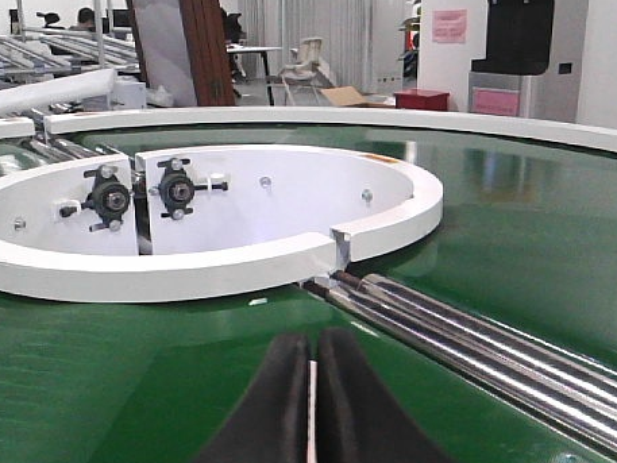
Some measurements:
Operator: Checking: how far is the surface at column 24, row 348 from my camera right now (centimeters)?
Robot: 54.9 cm
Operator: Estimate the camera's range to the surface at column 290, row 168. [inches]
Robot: 45.1 in
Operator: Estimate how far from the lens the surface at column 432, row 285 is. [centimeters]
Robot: 67.7 cm
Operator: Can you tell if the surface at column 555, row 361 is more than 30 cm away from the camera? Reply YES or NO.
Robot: YES
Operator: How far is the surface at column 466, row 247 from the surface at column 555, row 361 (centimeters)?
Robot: 26.9 cm
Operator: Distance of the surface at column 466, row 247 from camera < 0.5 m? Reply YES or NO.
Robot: NO
